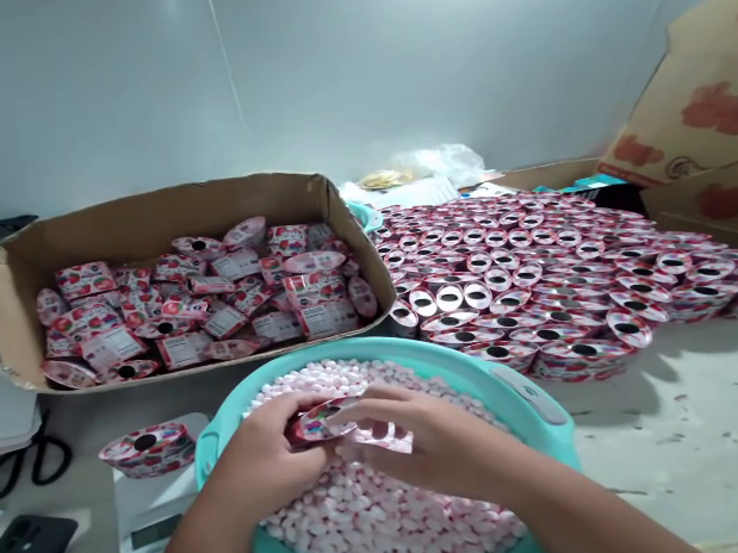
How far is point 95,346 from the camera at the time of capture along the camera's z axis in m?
0.47

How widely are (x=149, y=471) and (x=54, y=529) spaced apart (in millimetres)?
138

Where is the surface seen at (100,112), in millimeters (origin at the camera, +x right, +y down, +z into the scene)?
(-1005, -823, 1343)

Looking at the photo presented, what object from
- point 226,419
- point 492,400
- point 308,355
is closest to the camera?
point 226,419

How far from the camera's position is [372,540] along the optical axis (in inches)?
9.81

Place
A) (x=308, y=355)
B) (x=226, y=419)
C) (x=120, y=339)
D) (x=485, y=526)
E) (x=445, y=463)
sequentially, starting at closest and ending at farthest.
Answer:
(x=445, y=463) < (x=485, y=526) < (x=226, y=419) < (x=308, y=355) < (x=120, y=339)

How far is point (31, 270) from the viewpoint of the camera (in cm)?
49.4

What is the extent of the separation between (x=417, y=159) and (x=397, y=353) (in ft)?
3.06

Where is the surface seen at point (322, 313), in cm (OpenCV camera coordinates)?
(-6.9, 7.2, 54.3)

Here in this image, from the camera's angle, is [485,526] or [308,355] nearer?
[485,526]

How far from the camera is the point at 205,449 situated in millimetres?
310

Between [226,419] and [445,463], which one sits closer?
[445,463]

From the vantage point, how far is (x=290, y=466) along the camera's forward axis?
249mm

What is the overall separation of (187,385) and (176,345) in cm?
8.5

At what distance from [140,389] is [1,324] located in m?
0.23

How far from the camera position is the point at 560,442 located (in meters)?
0.33

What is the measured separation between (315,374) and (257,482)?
0.19m

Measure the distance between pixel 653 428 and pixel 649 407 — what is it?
0.04 metres

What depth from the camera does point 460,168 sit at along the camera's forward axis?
3.751ft

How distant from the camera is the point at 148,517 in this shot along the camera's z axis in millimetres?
302

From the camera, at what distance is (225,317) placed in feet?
1.88

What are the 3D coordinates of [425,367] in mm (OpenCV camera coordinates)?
(64, 144, 454)
